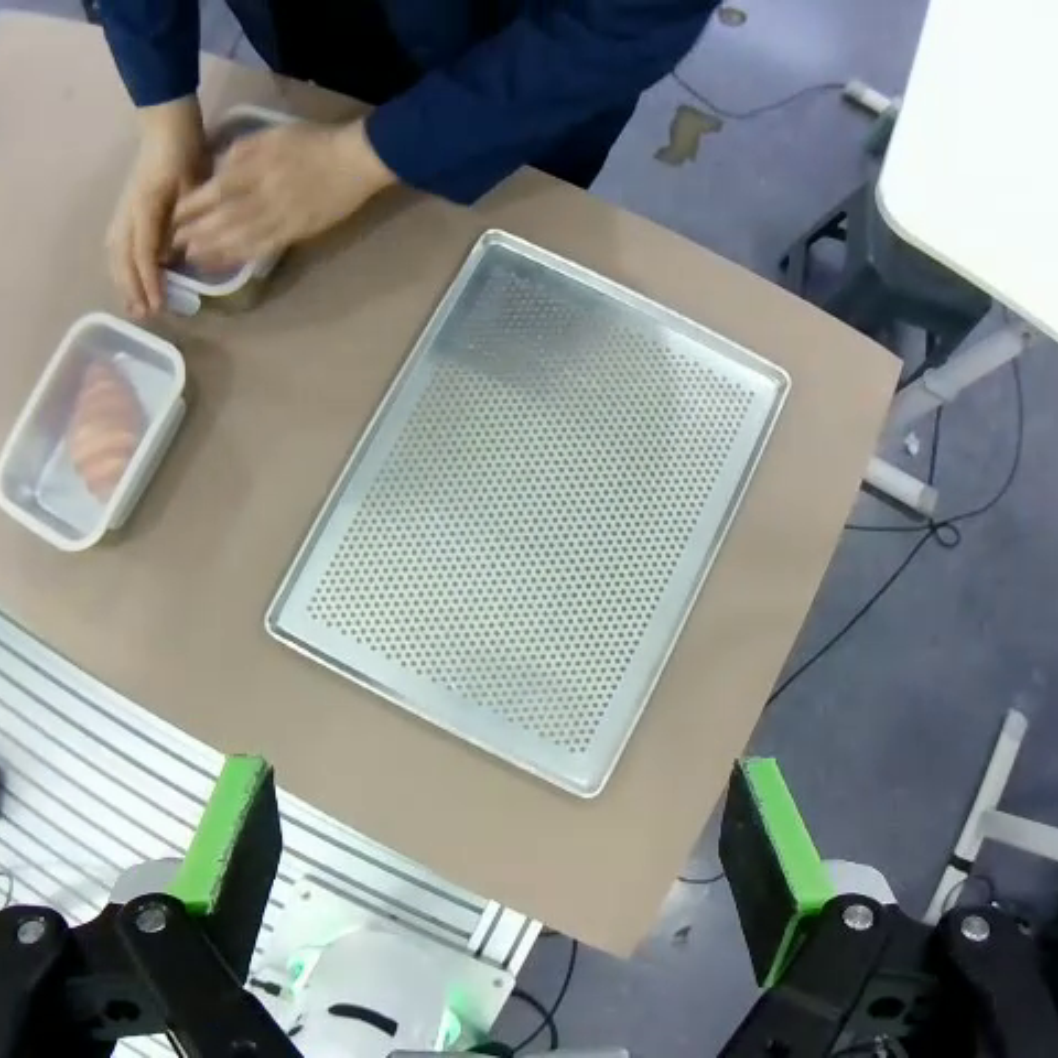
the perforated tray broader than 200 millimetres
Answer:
Yes.
